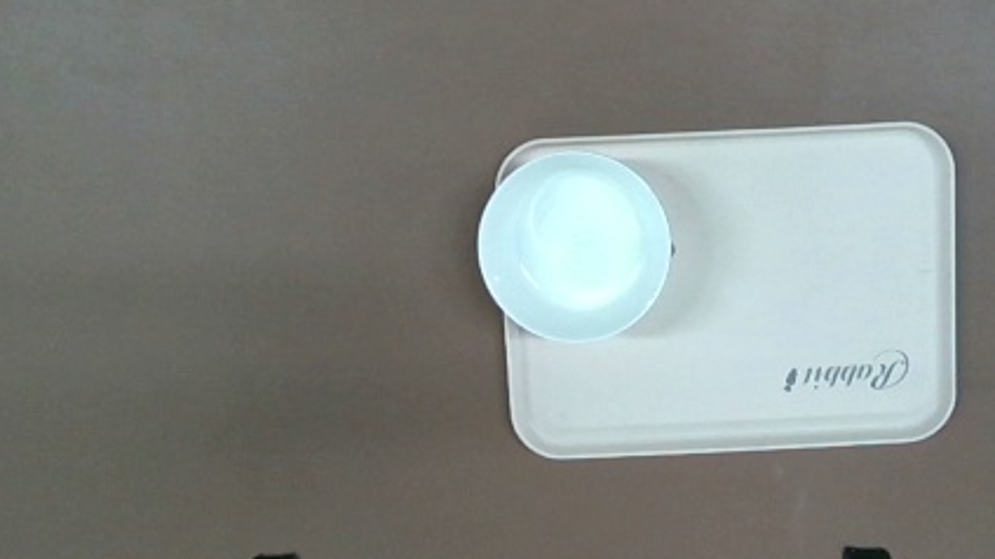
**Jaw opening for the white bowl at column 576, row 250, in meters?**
0.119 m

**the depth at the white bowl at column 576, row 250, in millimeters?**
600 mm

